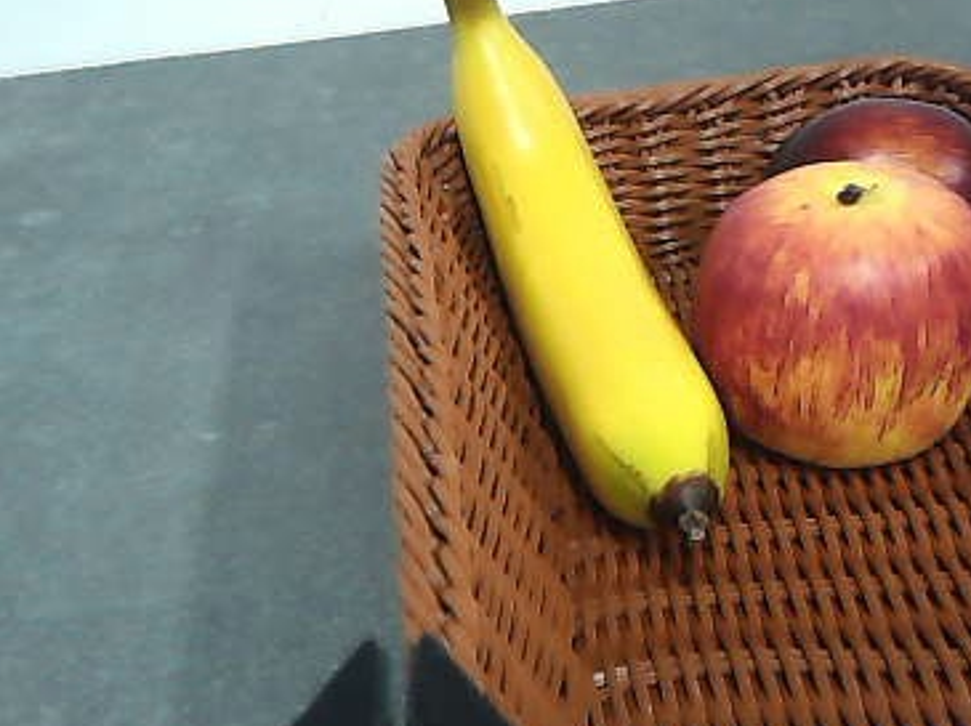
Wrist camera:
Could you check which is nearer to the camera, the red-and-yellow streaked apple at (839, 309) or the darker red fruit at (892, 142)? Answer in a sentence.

Looking at the red-and-yellow streaked apple at (839, 309) and the darker red fruit at (892, 142), the camera sits closer to the red-and-yellow streaked apple.

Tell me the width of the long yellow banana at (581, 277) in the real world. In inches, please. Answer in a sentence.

The physical width of the long yellow banana at (581, 277) comes out to 1.5 inches.

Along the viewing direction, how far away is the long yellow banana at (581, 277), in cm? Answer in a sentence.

In camera coordinates, the long yellow banana at (581, 277) has a depth of 31.9 centimetres.

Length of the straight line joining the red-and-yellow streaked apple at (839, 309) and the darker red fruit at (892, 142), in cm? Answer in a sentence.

The Euclidean distance from the red-and-yellow streaked apple at (839, 309) to the darker red fruit at (892, 142) measures 7.7 centimetres.

